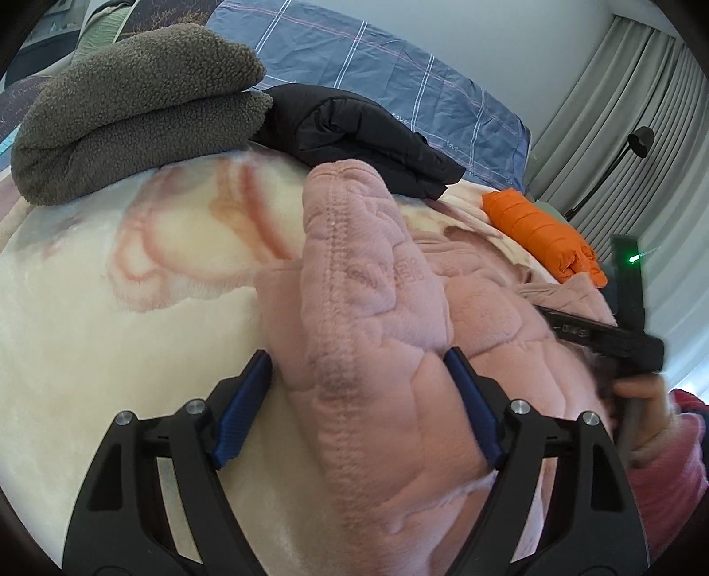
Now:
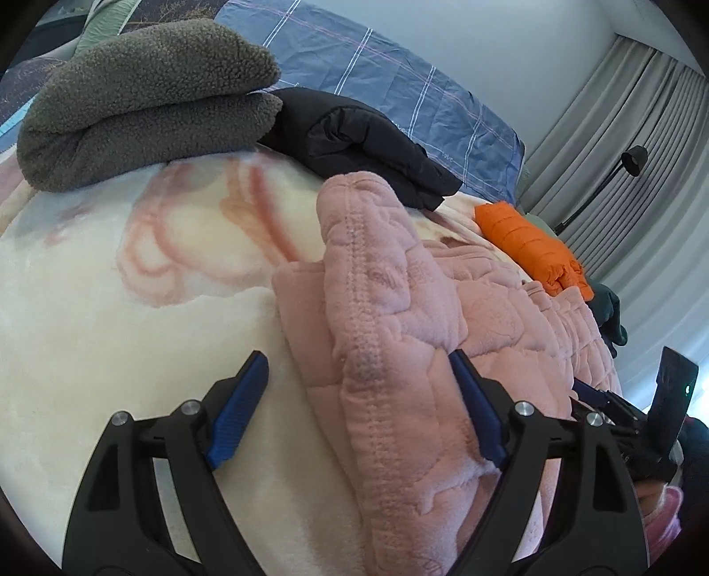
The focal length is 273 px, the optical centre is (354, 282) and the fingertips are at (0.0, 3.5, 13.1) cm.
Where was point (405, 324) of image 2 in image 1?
[387, 327]
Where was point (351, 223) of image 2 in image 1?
[333, 215]
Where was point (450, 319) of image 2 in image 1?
[438, 319]
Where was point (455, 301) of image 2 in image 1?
[443, 300]
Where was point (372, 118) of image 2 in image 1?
[365, 107]
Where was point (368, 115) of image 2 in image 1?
[360, 104]
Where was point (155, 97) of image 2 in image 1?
[140, 105]
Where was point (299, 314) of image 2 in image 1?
[279, 316]
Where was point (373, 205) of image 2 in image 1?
[359, 196]
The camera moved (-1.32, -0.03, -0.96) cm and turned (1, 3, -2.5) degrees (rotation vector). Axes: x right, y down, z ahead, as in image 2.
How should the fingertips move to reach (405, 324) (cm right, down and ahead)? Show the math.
Same point in image 1: (387, 327)
Lens distortion: small
Without the rotation = (387, 327) rotated by (-1, -3, 2.5) degrees = (371, 333)
Shift in x = 371 − 405 = -34 px
Pixels from centre = 371 − 354 = 17 px
Depth = (focal length × move right − pixels from centre × move ahead) ÷ shift = (273 × (-1.32) − 17 × (-0.96)) ÷ (-34) = (-360.36 − (-16.32)) ÷ (-34) = -344.04 ÷ (-34) = 10.1 cm
Right of the camera = (x − centre x) × depth ÷ focal length = (405 − 354) × 10.1 ÷ 273 = 1.9 cm
Down from the camera = (y − centre y) × depth ÷ focal length = (324 − 282) × 10.1 ÷ 273 = 1.6 cm
Offset = (right, down, depth) − fingertips = (1.9, 1.6, 10.1) − (0.0, 3.5, 13.1) = (1.9, -1.9, -3.0) cm
Between the fingers? no
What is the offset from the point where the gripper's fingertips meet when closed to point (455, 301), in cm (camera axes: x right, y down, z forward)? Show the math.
Same point in image 1: (443, 300)
Lens distortion: too large to triangulate
Depth by eye ≈ 12.7 cm
Right of the camera ≈ 4.9 cm
Down from the camera ≈ 1.0 cm
Offset = (right, down, depth) − fingertips = (4.9, 1.0, 12.7) − (0.0, 3.5, 13.1) = (4.9, -2.5, -0.4) cm
Between the fingers? no
